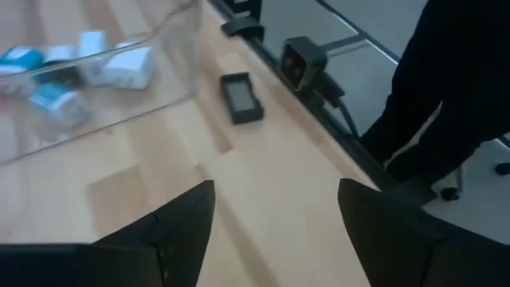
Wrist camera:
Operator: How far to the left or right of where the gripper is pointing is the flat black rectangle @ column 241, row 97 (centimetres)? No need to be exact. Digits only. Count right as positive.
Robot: -3
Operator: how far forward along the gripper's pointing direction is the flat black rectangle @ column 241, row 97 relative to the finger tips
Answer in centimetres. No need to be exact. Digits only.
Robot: 21
